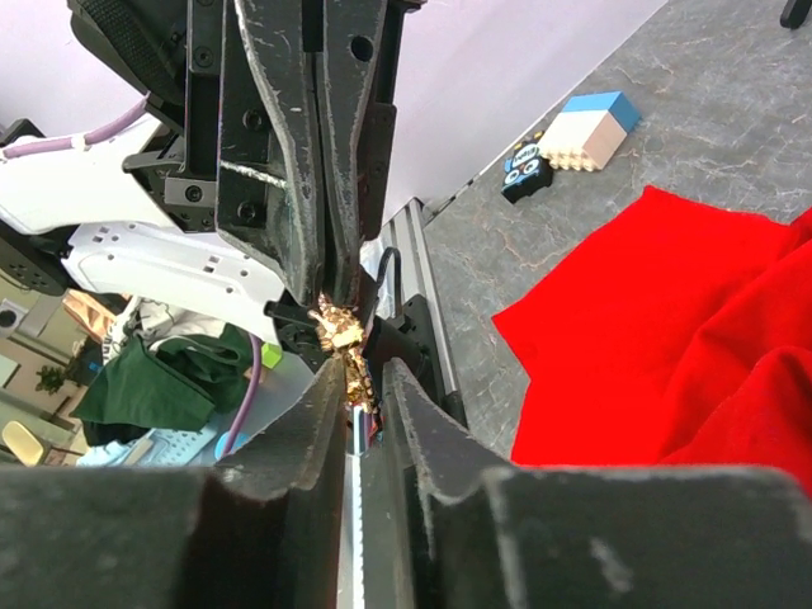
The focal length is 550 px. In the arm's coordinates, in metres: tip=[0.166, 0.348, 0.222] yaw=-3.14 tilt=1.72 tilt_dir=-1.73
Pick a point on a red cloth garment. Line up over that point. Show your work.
Red cloth garment: pixel (707, 336)
Going straight down, the gripper lands at: (705, 602)
Error right in the image ≈ 0.063 m
Error up in the image ≈ 0.103 m
Image right, in the arm's axes = (cos(yaw), sin(yaw)) = (cos(-3.14), sin(-3.14)) = (-1.000, -0.002)
Image up, in the arm's axes = (-sin(yaw), cos(yaw)) = (0.002, -1.000)
Move = error right × image right + error up × image up = 0.063 × (-1.000, -0.002) + 0.103 × (0.002, -1.000) = (-0.063, -0.103) m
New position = tip + move = (0.166, 0.348) + (-0.063, -0.103) = (0.103, 0.245) m
Distance to move = √((-0.063)² + (-0.103)²) = 0.121 m
Lined up already (within 0.02 m)? 0.121 ≥ 0.02, so no
